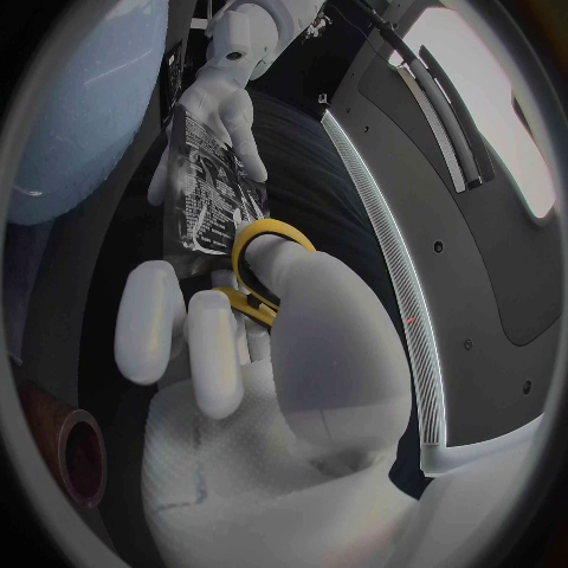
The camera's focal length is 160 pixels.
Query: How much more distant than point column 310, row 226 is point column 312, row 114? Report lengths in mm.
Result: 1075 mm
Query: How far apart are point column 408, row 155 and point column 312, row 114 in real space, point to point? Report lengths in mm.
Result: 1822 mm
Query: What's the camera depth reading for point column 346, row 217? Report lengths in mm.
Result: 1257 mm
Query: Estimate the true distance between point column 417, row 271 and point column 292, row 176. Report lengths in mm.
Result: 1183 mm
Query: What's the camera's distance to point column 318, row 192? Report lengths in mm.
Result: 1201 mm
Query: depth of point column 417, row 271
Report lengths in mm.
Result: 1023 mm
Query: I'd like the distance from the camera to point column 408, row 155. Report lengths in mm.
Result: 1008 mm
